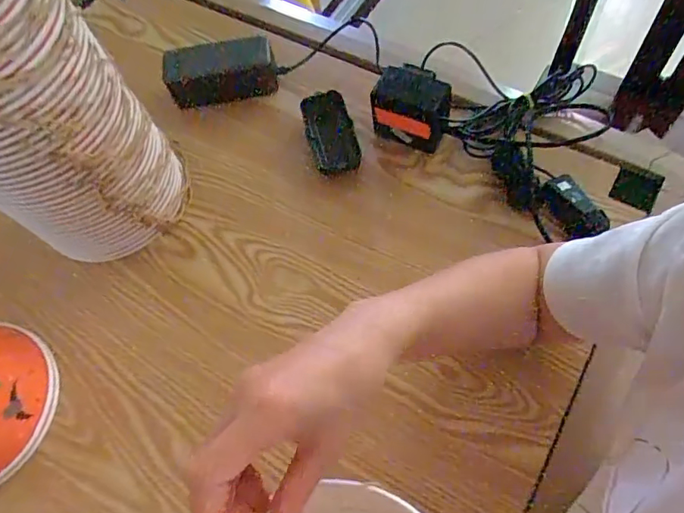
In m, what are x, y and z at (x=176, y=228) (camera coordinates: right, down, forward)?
(-0.181, -0.031, 0.565)

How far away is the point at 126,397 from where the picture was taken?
19.38 inches

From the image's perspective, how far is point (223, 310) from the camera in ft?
1.71

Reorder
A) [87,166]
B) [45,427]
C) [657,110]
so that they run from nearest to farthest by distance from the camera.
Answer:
[87,166] → [45,427] → [657,110]

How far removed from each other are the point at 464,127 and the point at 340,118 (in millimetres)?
142

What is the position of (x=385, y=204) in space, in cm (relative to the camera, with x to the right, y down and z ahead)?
(4.9, -5.9, 56.0)

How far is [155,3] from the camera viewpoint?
0.74 m

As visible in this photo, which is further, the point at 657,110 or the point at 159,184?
the point at 657,110

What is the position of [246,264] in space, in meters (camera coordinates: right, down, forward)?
(-0.100, 0.008, 0.542)

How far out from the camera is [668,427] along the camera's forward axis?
0.30m

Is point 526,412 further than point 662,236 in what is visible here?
Yes

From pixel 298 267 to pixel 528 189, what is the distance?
256mm

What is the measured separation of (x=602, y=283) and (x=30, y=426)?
49.9 centimetres

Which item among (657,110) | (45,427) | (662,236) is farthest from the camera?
(657,110)

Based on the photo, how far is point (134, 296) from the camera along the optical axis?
53.8 centimetres

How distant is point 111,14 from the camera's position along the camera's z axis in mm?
734

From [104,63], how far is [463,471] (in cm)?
46.4

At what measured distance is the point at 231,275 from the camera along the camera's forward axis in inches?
21.20

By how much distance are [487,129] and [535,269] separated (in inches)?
8.44

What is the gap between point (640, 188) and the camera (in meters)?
0.54

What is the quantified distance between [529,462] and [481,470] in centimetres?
4.2

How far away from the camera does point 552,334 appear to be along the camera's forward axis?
434mm

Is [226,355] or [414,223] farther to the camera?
[414,223]
